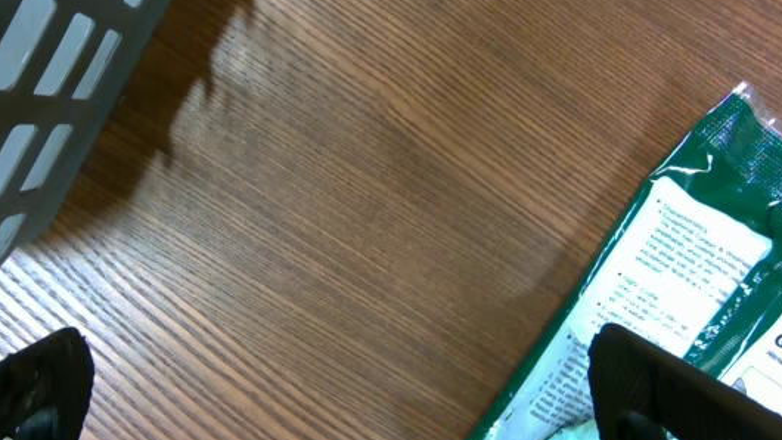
Tell me the sideways offset of the green glove pack relative to the end effector. Right by 14.6 centimetres.
right of the claw: the grey basket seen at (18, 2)? No.
Tell me the along-axis distance from the gripper's tips to the green glove pack. 8.8 centimetres.
up/down in my cam frame to face the grey basket Up.
